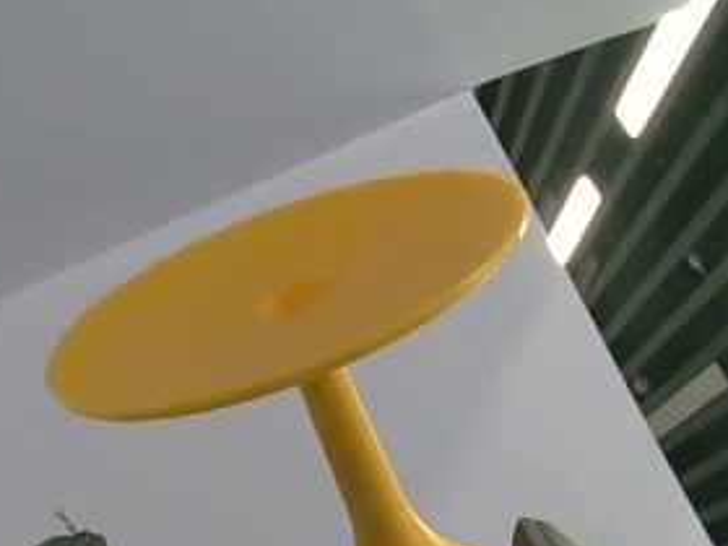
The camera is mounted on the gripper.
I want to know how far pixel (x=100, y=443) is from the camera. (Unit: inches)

36.6 in

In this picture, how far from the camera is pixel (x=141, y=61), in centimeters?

77.8 cm

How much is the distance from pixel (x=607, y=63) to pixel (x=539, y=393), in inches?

95.9 in

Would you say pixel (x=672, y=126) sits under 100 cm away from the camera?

No

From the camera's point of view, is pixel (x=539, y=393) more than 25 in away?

Yes

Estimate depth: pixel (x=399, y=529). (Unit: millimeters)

162 mm

